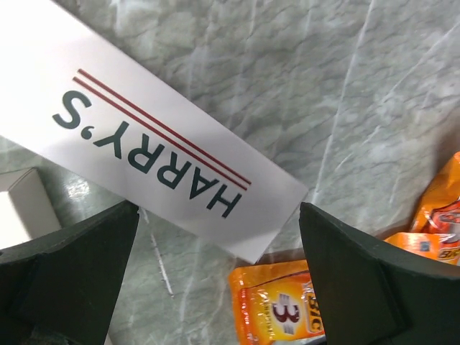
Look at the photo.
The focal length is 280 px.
my fingertips and the orange pack @ x=275, y=305: how far apart in centimeters?
The straight-line distance between the gripper tips and the orange pack @ x=275, y=305 is 9.8 centimetres.
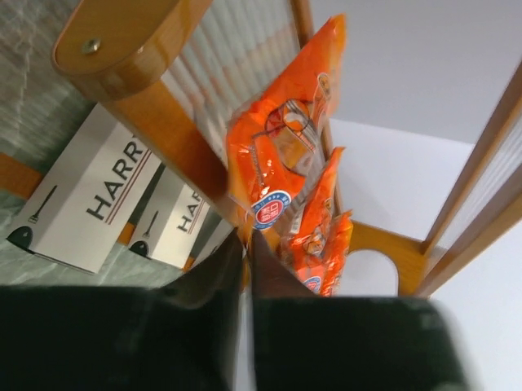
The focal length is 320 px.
my fingertips and the orange pack @ x=274, y=138: how far apart in centimeters?
The straight-line distance between the gripper tips and the orange pack @ x=274, y=138 is 4.7 centimetres.
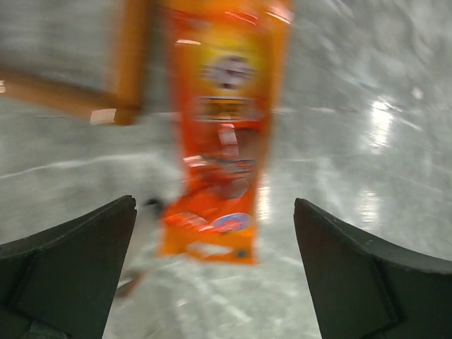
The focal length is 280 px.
my fingertips and the orange pack: how far apart in centimeters?
The straight-line distance between the gripper tips and the orange pack is 9.3 centimetres.
